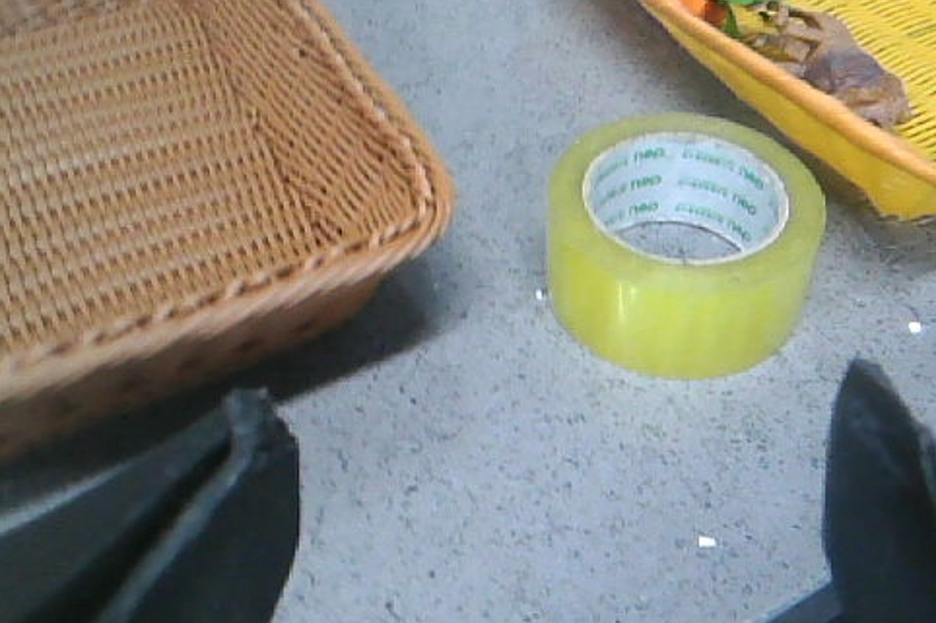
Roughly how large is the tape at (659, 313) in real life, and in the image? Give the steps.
Actual size ≈ 10.1 cm
Opposite edges: (548, 246), (818, 246)
Size in pixels = 818 - 548 = 270 px
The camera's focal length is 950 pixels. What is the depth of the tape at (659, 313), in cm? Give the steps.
Depth = focal length · actual size / size in pixels = 950 · 10.1 / 270 = 35.5 cm
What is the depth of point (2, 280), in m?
0.377
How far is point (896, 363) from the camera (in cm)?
37.7
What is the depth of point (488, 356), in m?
0.373
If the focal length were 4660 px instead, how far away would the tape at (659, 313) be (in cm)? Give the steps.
Depth = focal length · actual size / size in pixels = 4660 · 10.1 / 270 = 174.3 cm
